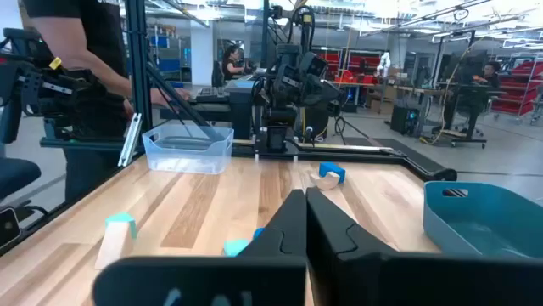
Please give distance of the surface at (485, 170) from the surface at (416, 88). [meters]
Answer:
Close to 1.736 meters.
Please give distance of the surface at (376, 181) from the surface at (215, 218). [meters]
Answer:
Close to 0.390 meters.
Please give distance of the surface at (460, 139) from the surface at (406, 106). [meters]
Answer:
Close to 0.958 meters.
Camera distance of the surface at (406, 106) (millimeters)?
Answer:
It's about 4494 millimeters away.
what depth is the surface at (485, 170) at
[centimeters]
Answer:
About 327.3 centimeters from the camera.
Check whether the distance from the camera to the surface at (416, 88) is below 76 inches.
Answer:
no
